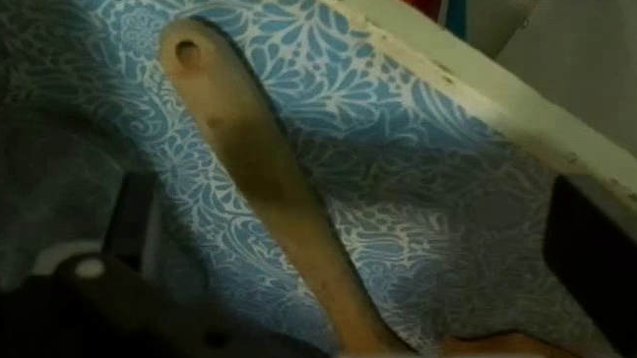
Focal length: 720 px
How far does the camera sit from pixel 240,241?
12 inches.
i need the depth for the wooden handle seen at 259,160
9 inches.
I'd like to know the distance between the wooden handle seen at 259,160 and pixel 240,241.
3 inches.
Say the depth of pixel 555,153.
10 inches.
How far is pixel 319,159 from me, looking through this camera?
10 inches.
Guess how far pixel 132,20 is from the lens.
8 inches.
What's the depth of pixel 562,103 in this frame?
20 inches.
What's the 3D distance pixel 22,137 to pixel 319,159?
4 inches.
